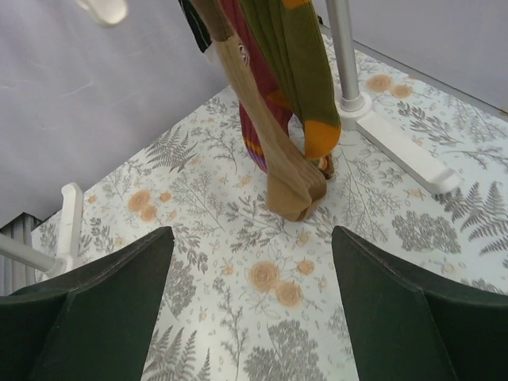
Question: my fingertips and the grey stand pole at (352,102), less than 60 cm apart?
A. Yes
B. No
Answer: A. Yes

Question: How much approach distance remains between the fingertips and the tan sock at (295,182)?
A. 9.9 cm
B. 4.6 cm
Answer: A. 9.9 cm

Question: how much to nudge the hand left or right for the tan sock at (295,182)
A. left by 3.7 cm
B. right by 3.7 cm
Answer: B. right by 3.7 cm

